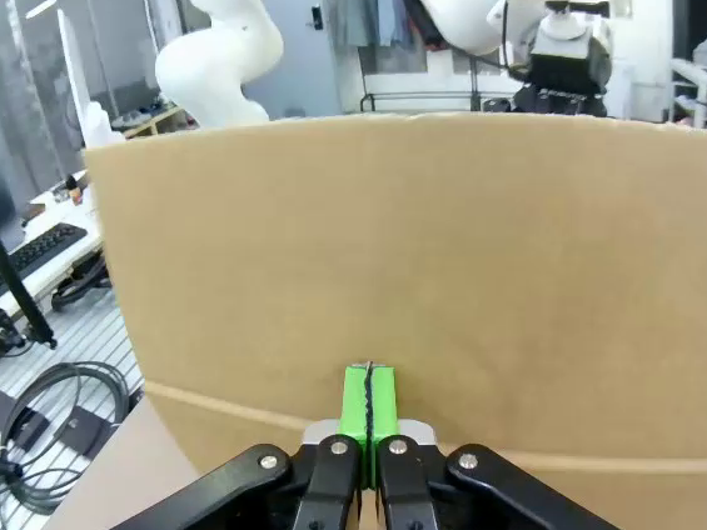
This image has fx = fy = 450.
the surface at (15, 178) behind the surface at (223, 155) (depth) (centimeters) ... 200.5
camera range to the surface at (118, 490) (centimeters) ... 26.7
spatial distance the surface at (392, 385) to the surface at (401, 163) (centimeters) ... 6.4
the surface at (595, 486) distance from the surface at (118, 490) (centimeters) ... 30.0
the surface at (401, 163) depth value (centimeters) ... 11.4
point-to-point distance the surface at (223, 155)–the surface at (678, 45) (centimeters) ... 418.2
